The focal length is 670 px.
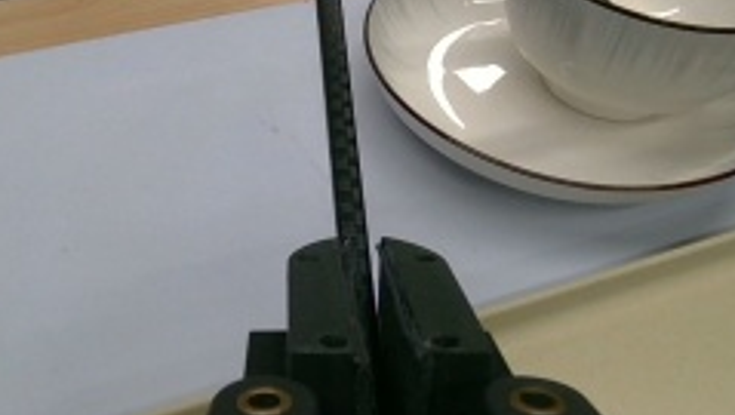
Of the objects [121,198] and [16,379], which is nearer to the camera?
[16,379]

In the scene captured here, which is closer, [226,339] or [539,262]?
[226,339]

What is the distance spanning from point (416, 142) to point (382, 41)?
0.05 meters

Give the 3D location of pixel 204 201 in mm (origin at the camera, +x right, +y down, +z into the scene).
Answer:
(-66, -2, 266)

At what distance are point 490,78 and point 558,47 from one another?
2.24 inches

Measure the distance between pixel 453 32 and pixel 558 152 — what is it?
92 mm

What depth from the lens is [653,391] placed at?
0.22 m

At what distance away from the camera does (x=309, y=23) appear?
0.36 m

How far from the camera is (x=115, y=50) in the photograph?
332mm

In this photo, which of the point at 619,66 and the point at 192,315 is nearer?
the point at 192,315

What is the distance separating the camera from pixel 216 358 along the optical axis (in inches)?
8.55

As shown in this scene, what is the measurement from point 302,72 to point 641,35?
0.495 feet

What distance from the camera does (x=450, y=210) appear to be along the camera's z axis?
274 mm

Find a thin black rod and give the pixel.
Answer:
[339, 90]

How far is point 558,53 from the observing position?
271 millimetres

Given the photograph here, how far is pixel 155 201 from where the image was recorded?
264 millimetres

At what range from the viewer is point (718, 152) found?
288 millimetres

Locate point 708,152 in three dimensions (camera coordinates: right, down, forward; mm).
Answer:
(138, -22, 290)
